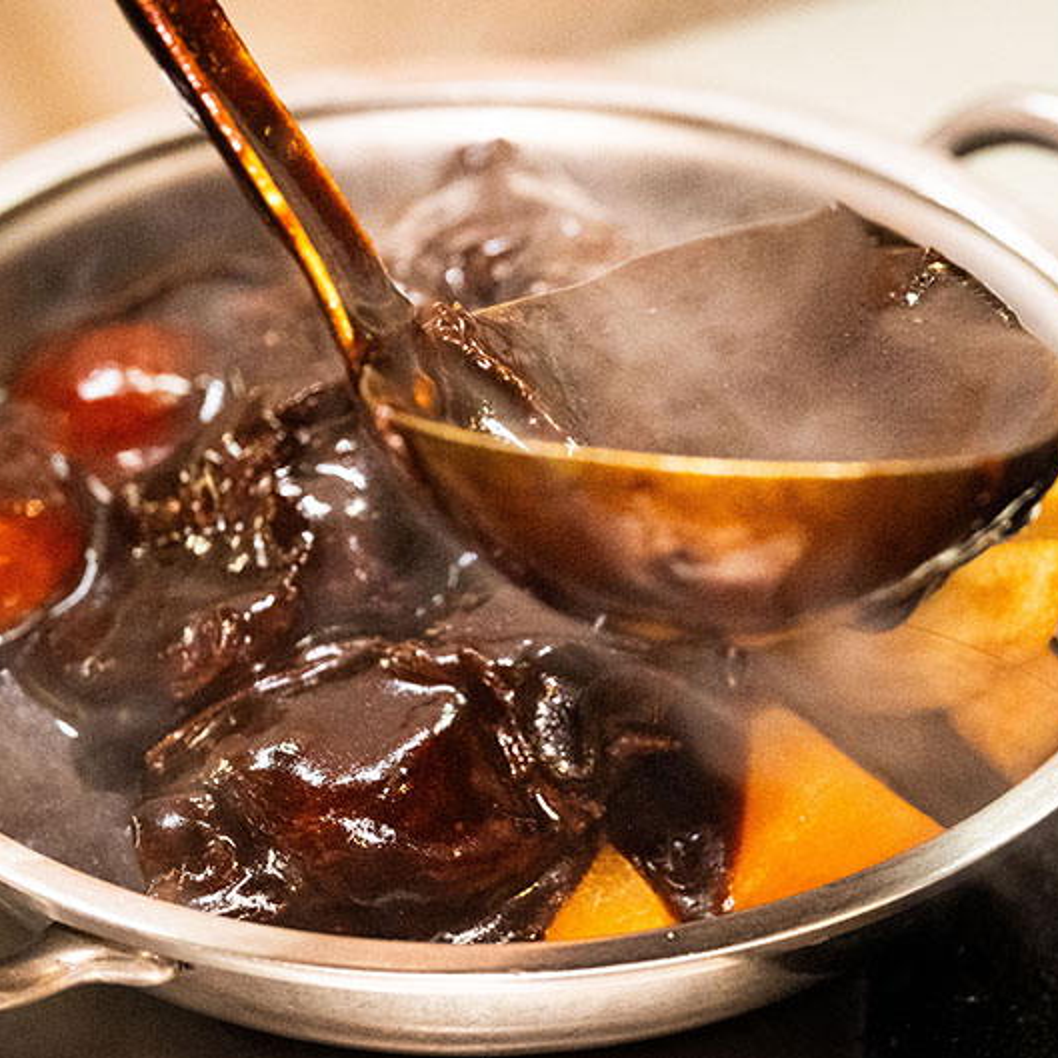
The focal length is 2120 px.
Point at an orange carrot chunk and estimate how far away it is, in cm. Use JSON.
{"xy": [813, 813], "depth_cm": 31.6}
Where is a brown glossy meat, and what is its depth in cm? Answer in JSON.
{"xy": [429, 793], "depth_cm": 30.8}
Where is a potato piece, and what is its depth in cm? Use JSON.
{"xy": [933, 639], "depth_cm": 33.0}
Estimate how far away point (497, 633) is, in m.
0.327
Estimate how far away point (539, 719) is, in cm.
31.7
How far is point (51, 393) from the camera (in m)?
0.393
